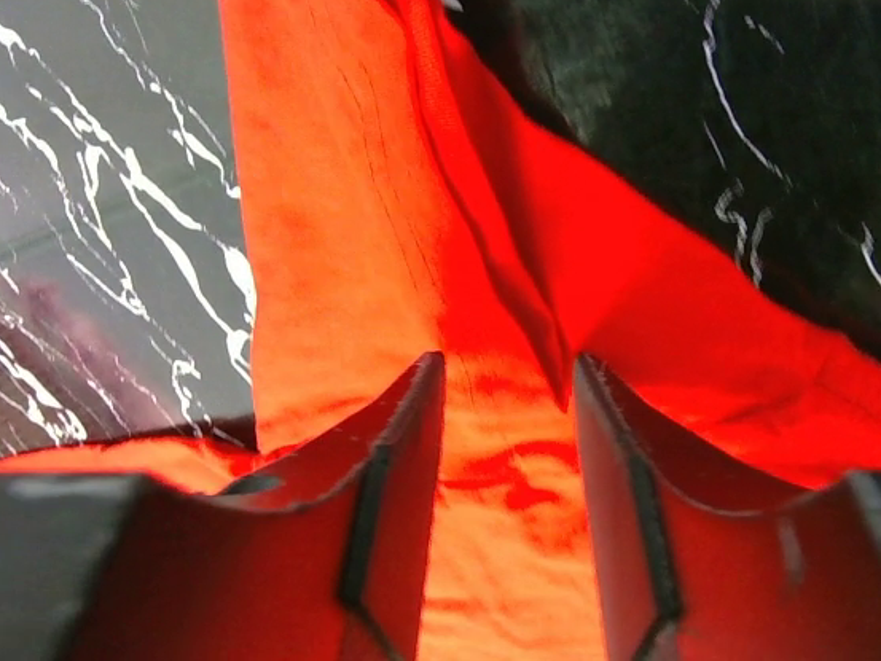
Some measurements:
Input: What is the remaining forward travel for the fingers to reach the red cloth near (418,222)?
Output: The approach depth from the fingertips to the red cloth near (418,222) is about 0.025 metres.
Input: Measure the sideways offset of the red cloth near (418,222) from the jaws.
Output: I need to move sideways to line up with the red cloth near (418,222), and the move is 0.021 metres left.
